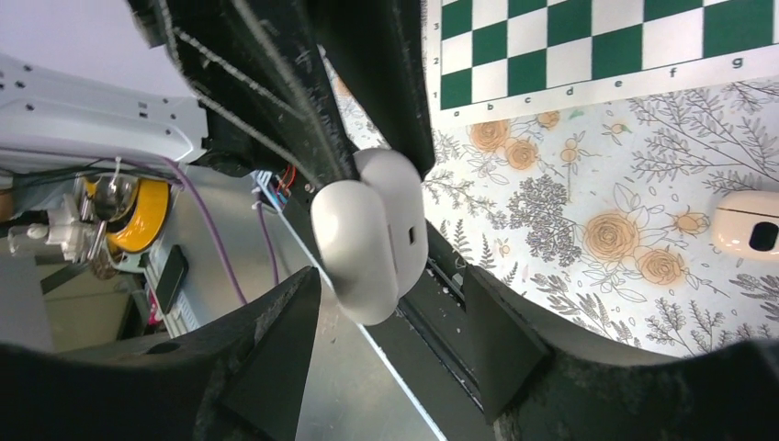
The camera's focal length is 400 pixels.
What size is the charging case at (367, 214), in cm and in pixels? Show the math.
True size ≈ 6.3 cm
Edges: (360, 150), (380, 321)
Size in the image = √((380 - 360)² + (321 - 150)²) = 172 px
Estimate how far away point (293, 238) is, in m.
0.581
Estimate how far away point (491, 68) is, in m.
0.388
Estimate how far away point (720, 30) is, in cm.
27.9
